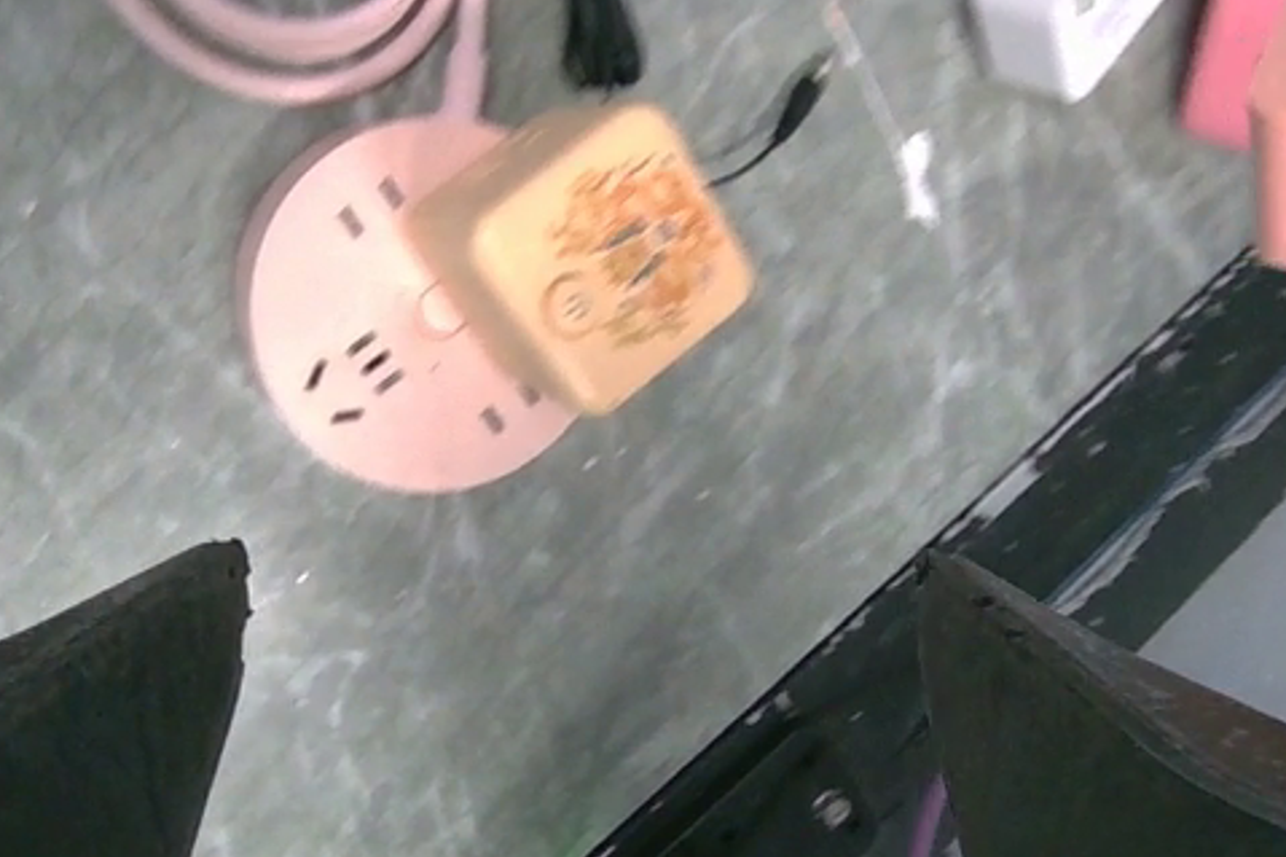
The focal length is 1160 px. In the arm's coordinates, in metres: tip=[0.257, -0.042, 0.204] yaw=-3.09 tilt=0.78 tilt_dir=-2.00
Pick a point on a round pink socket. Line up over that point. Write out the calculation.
Round pink socket: pixel (396, 396)
Where the gripper would land: (332, 374)
Error right in the picture ≈ 0.017 m
Error up in the picture ≈ -0.007 m
Picture right, in the arm's axes = (cos(yaw), sin(yaw)) = (cos(-3.09), sin(-3.09)) = (-0.999, -0.052)
Picture up, in the arm's axes = (-sin(yaw), cos(yaw)) = (0.052, -0.999)
Move = error right × picture right + error up × picture up = 0.017 × (-0.999, -0.052) + (-0.007) × (0.052, -0.999) = (-0.017, 0.006) m
New position = tip + move = (0.257, -0.042) + (-0.017, 0.006) = (0.240, -0.036) m
Length of the move = √((-0.017)² + 0.006²) = 0.018 m
Lined up before the move (within 0.02 m)? 0.018 < 0.02, so yes
